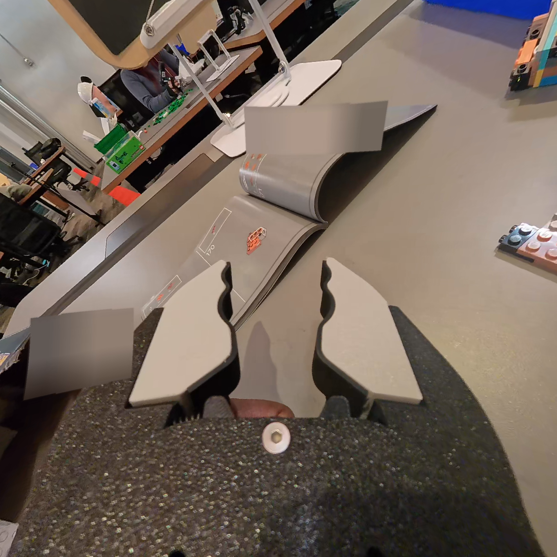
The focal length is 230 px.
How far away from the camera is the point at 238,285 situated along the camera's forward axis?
0.688 ft

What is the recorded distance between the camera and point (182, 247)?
0.307 m

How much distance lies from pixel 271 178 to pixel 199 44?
1721 millimetres

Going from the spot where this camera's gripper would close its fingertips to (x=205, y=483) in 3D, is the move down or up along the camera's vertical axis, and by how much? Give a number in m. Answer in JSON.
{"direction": "down", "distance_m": 0.047}

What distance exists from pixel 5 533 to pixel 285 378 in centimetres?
24.4

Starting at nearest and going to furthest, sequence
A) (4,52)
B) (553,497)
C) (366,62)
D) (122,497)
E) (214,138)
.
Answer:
1. (122,497)
2. (553,497)
3. (366,62)
4. (214,138)
5. (4,52)

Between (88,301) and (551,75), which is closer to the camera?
(551,75)

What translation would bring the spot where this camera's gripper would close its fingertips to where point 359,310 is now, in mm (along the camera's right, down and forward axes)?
(31, 22, -55)

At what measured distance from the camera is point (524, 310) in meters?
0.116

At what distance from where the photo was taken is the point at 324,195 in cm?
22.9

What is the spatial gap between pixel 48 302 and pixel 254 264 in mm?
468

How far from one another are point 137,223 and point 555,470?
0.528 metres

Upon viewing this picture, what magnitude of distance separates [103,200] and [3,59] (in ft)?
10.116

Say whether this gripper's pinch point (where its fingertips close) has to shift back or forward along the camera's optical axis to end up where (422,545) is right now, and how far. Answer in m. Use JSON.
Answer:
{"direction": "back", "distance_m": 0.107}

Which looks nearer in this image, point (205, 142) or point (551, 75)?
point (551, 75)

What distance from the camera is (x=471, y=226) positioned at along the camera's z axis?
0.148 m

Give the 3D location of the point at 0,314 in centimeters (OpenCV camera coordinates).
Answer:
(-425.6, 55.3, 357.7)

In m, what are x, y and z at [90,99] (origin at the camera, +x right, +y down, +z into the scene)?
(-2.402, -2.276, 2.979)

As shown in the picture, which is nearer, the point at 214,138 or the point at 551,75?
the point at 551,75

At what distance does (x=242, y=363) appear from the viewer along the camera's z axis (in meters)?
0.176

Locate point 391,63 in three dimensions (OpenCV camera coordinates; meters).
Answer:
(0.142, -0.270, 0.294)

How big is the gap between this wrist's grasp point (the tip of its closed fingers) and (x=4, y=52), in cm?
745.4

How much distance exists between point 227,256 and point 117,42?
360mm

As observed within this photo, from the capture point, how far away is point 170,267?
0.295 meters

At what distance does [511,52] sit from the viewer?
208 mm

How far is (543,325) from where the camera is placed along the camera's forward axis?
0.110 meters

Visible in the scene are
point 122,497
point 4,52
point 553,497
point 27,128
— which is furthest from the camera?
point 27,128
